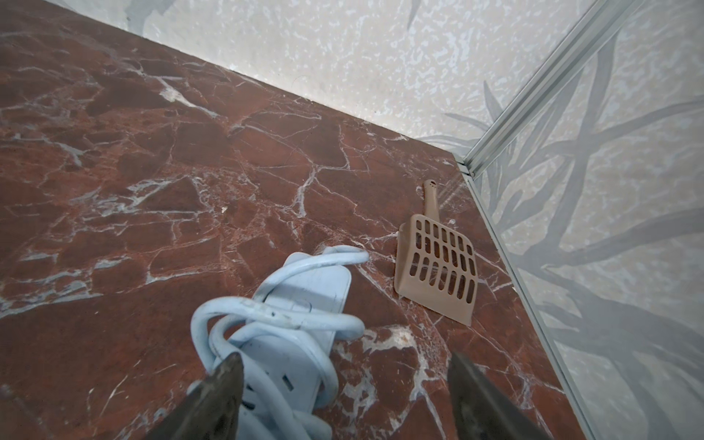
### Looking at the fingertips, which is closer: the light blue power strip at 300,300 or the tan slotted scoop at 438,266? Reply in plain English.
The answer is the light blue power strip.

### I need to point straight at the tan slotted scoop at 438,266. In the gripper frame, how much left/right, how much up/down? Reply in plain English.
It's 94 mm right and 62 mm down.

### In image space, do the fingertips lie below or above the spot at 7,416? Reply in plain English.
In the camera image, the fingertips are above the spot at 7,416.

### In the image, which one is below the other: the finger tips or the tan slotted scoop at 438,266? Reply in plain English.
In the image, the finger tips are below the tan slotted scoop at 438,266.

